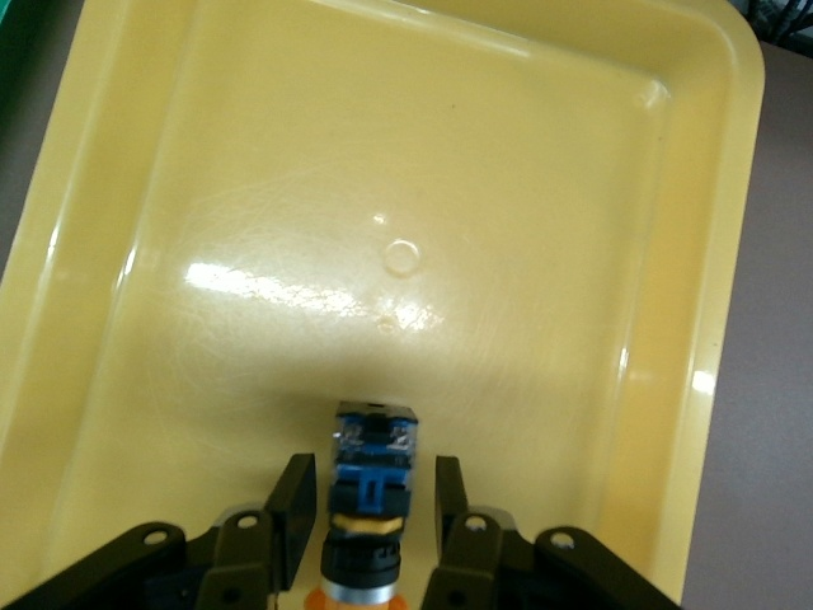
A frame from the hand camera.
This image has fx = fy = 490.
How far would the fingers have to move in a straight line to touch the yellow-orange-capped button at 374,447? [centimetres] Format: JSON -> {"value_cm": 1.3}
